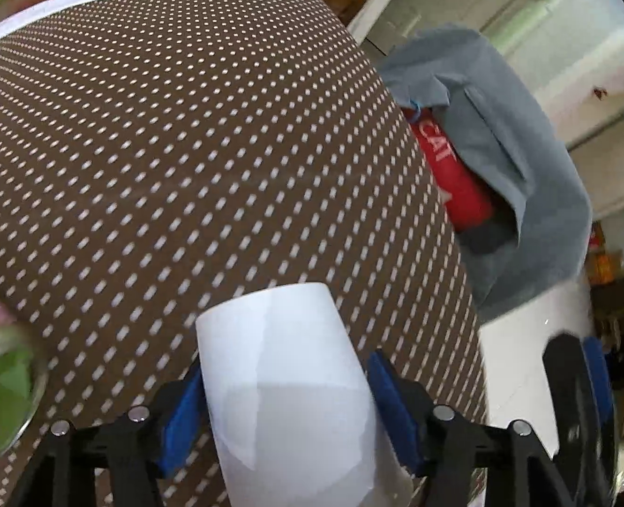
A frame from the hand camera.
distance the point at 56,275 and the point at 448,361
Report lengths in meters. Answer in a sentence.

A string stretched from the point at 56,275 to the point at 448,361 would measure 0.223 meters.

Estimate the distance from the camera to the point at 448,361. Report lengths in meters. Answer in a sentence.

The z-distance from the camera to the point at 448,361 is 0.159 meters.

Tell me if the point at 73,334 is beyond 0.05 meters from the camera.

yes

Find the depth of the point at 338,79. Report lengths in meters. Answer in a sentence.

In this image, the depth of the point at 338,79 is roughly 0.209 meters.

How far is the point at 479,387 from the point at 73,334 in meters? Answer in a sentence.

The point at 479,387 and the point at 73,334 are 0.245 meters apart.

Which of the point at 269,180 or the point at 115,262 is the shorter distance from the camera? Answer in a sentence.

Between the point at 115,262 and the point at 269,180, the nearer to the camera turns out to be the point at 115,262.

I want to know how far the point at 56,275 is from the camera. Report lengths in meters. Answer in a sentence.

The z-distance from the camera to the point at 56,275 is 0.094 meters.

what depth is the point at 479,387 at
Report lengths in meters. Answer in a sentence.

The point at 479,387 lies at roughly 0.164 meters from the camera.

